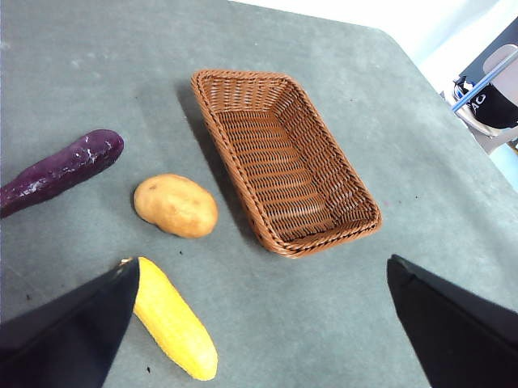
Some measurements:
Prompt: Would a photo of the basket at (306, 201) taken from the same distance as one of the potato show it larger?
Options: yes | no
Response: yes

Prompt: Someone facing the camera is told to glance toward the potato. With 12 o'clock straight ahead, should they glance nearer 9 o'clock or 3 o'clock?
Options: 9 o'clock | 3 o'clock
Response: 3 o'clock

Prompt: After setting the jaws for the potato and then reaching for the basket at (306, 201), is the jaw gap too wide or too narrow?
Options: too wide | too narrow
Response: too narrow

